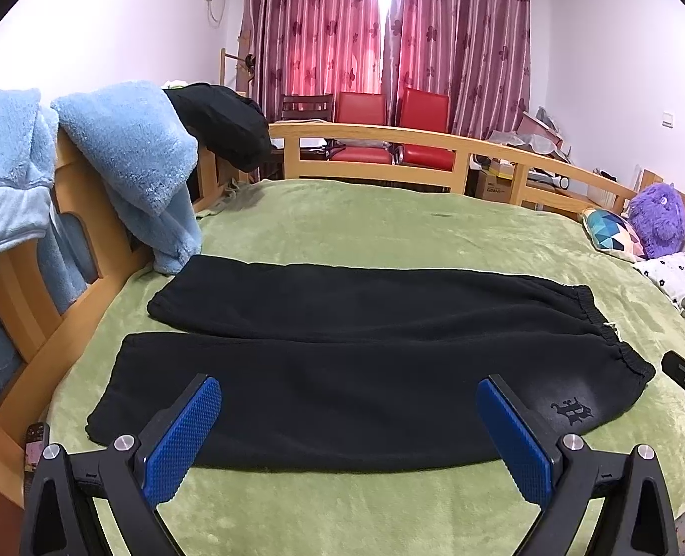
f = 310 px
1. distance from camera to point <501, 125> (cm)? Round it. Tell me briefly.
Somewhere near 216 centimetres.
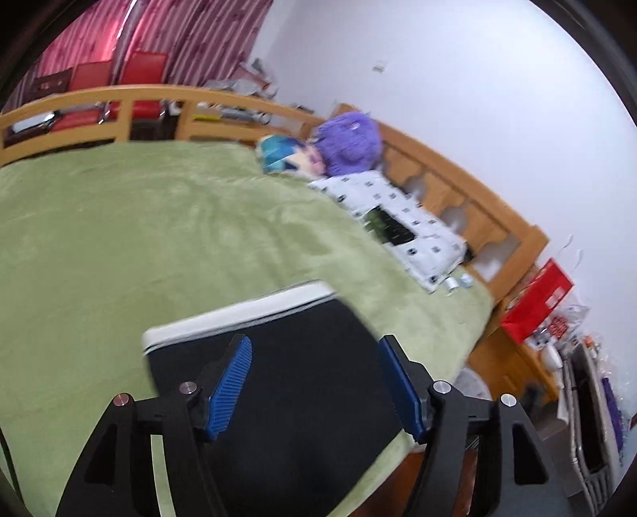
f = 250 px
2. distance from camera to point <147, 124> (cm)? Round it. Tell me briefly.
Somewhere near 111 centimetres.
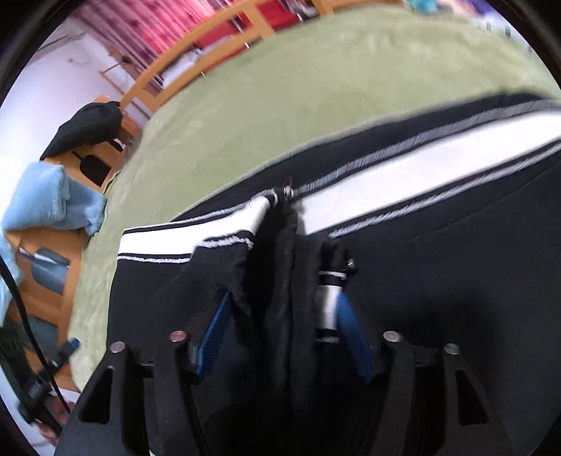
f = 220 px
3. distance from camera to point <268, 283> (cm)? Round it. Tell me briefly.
Somewhere near 11 centimetres.
